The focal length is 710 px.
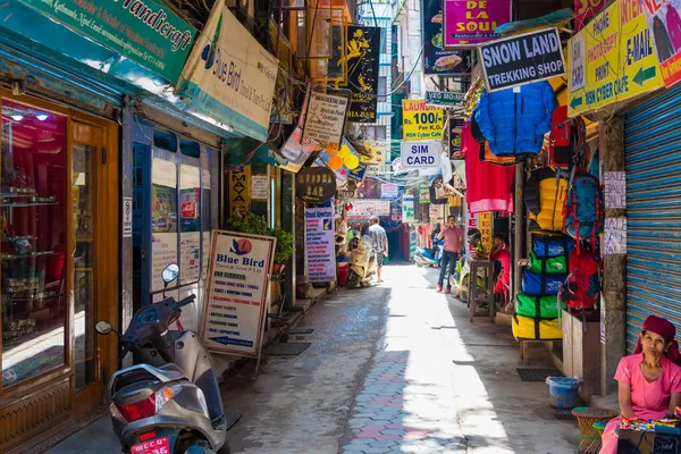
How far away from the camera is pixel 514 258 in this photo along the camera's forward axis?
43.5ft

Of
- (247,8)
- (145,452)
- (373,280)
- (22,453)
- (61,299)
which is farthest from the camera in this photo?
(373,280)

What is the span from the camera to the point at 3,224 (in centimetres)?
553

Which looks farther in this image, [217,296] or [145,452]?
[217,296]

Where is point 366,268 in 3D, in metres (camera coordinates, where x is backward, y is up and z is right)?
(-22.19, -1.29, 0.79)

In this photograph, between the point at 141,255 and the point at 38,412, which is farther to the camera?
the point at 141,255

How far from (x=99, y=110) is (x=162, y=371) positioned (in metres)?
3.40

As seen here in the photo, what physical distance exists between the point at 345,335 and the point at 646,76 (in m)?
8.28

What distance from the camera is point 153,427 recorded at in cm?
405

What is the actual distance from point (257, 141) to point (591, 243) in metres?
5.44

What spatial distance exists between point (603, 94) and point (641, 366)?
2.65m

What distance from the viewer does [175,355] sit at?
5.28 m

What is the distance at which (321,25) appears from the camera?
1366 cm

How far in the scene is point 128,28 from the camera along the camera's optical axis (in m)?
5.72

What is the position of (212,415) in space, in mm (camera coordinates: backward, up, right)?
(-5570, -1475, -997)

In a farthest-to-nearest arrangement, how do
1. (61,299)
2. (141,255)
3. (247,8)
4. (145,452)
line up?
(247,8) > (141,255) > (61,299) > (145,452)

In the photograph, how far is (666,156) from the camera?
6383 mm

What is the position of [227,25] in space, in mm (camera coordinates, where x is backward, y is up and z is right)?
(-7789, 2199, -1233)

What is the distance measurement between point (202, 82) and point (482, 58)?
9.56ft

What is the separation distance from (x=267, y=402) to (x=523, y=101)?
4.67 m

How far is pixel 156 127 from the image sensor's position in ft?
27.9

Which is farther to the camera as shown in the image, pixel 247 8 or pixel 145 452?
pixel 247 8

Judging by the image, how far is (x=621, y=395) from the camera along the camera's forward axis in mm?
5066
